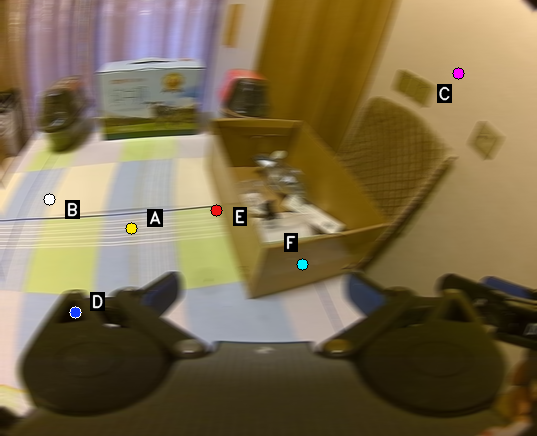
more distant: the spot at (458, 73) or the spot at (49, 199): the spot at (458, 73)
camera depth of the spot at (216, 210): 0.48m
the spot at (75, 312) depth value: 0.07m
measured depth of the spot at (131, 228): 0.41m
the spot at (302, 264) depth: 0.33m
